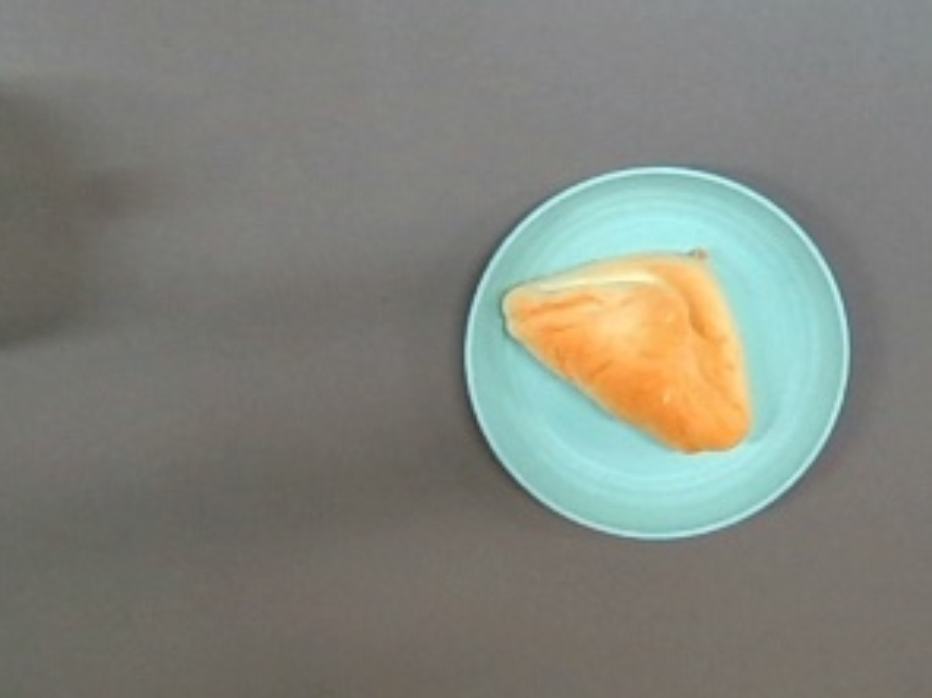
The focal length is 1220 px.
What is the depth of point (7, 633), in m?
0.70
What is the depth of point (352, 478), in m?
0.68
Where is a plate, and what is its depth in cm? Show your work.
Pixel: (576, 456)
Edges: (466, 353), (848, 353)
Apparent span = 848 - 466 = 382 px
True span: about 20.1 cm
Distance = focal length * true span / apparent span = 1220 * 20.1 / 382 = 64.2 cm
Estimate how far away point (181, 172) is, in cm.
64.7
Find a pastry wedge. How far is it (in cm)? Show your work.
Pixel: (639, 330)
Edges: (605, 259), (649, 434)
Apparent span = sqrt((649 - 605)^2 + (434 - 259)^2) = 180 px
True span: about 9.3 cm
Distance = focal length * true span / apparent span = 1220 * 9.3 / 180 = 63.0 cm
